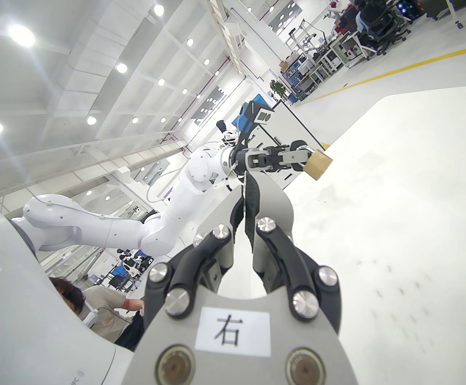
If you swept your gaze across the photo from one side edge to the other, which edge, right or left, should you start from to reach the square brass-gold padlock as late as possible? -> left
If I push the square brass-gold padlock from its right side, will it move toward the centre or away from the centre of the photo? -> toward the centre
